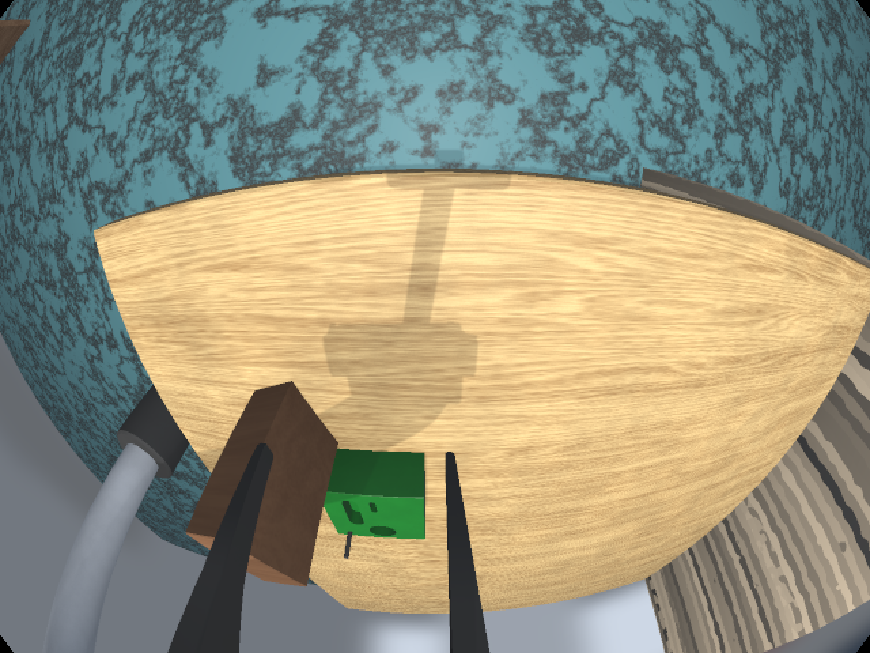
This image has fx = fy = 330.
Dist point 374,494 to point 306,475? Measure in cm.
6cm
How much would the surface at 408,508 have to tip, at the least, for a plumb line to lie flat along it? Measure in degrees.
90 deg
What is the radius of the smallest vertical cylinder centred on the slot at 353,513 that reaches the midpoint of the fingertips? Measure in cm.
17cm
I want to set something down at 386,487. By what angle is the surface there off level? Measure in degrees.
90 deg
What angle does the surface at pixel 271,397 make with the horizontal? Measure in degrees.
90 deg
